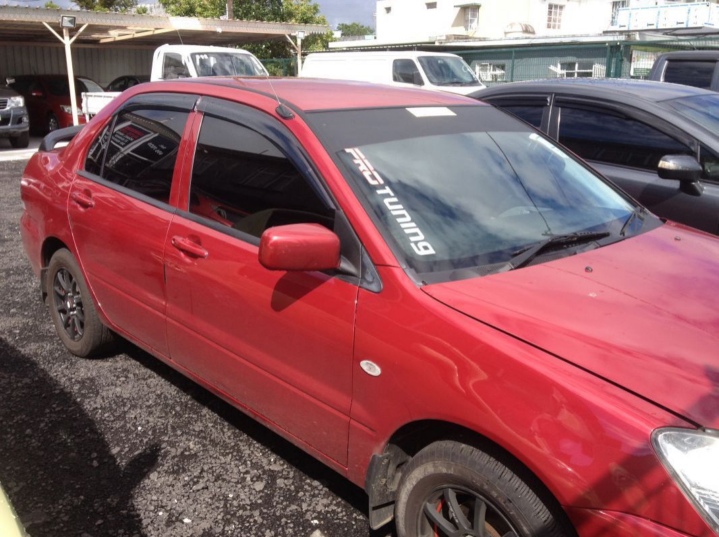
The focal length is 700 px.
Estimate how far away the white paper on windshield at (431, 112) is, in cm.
315.6
